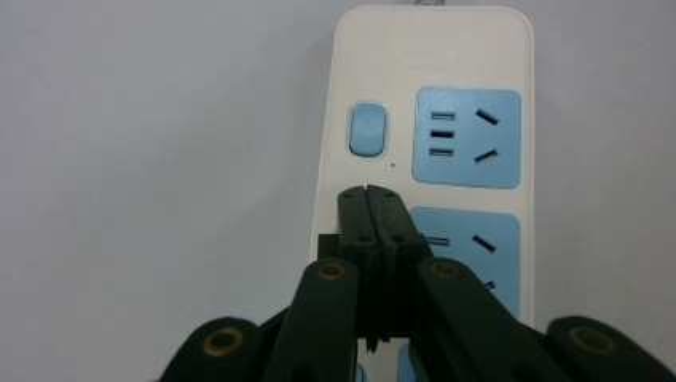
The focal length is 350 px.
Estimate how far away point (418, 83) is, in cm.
12.3
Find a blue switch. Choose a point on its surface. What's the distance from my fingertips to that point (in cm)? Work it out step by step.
Where the fingertips would meet: pixel (367, 214), depth ≈ 11.4 cm
Blue switch: pixel (367, 129), depth ≈ 12.1 cm
Forward = object depth − fingertip depth = 12.1 − 11.4 = 0.7 cm
Right of the fingertips ≈ 0.1 cm
Down from the fingertips ≈ -2.9 cm
Straight-line distance = √(forward² + right² + down²) = √(0.7² + 0.1² + (-2.9)²) = 3.0 cm
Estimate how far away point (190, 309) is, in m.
0.146
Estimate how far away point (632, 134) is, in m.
0.140
